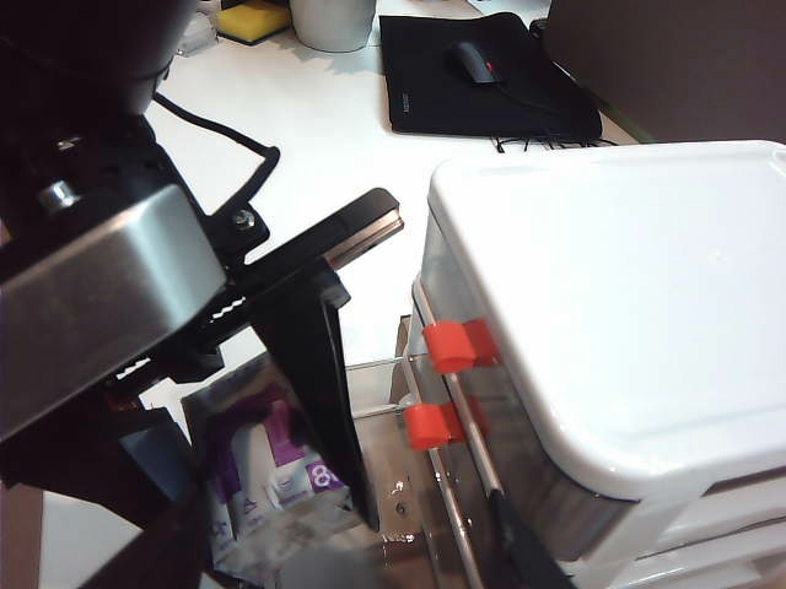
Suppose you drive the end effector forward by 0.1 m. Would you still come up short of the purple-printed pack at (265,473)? no
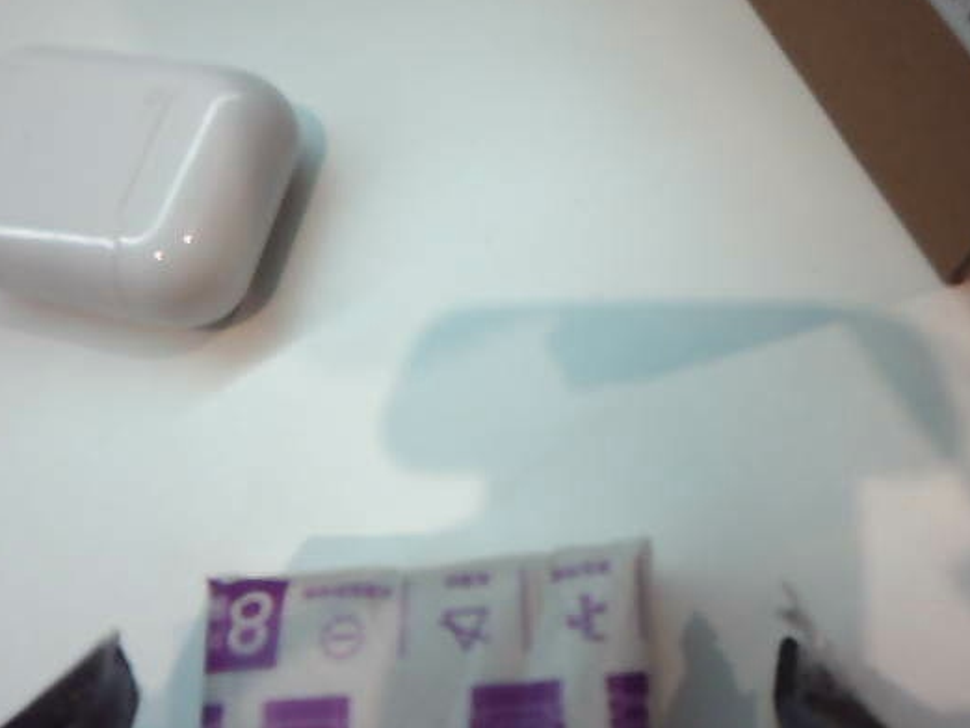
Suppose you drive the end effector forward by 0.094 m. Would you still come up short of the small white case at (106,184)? no
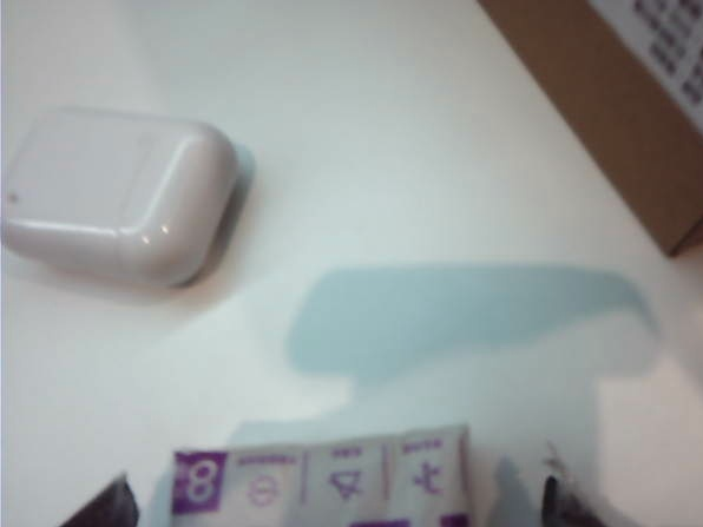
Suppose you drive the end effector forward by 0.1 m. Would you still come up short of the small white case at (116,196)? no
